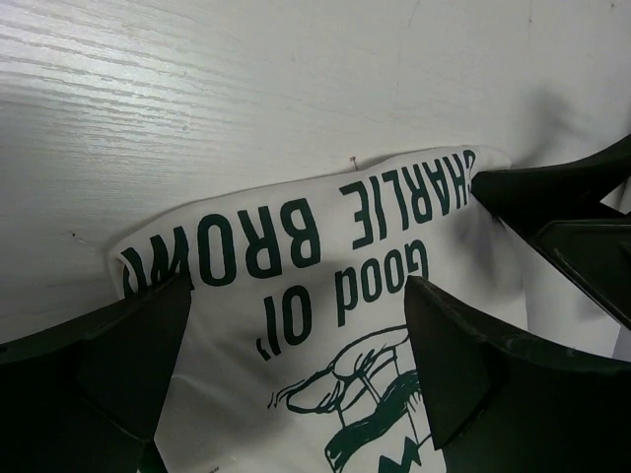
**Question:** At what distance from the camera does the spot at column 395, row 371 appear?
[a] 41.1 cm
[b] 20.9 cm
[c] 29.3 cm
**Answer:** [b]

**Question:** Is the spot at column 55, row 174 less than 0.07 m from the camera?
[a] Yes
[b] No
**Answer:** [b]

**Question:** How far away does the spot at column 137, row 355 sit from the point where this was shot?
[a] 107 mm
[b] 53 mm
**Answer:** [a]

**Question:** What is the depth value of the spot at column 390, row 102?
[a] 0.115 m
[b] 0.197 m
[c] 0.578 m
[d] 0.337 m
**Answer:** [b]

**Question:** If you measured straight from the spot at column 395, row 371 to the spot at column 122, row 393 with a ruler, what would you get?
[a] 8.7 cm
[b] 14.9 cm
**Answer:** [b]

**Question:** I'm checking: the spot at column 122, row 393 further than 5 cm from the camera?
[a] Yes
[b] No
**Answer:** [a]

